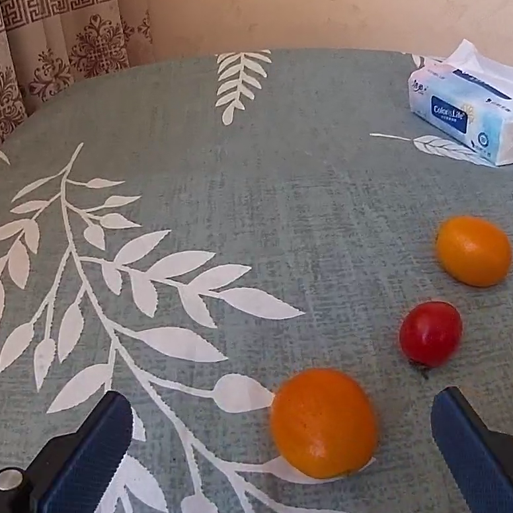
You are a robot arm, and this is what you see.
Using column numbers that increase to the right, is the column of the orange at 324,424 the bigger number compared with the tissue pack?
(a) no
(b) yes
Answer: (a) no
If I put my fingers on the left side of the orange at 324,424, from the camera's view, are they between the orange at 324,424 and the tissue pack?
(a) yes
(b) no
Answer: (b) no
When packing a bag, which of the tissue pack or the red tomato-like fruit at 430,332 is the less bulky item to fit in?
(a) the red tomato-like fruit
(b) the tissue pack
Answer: (a) the red tomato-like fruit
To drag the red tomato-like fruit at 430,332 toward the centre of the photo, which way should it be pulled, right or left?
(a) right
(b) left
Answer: (b) left
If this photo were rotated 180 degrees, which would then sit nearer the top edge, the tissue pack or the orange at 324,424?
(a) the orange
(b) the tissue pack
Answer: (a) the orange
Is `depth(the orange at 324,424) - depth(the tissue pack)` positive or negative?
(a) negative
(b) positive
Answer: (a) negative
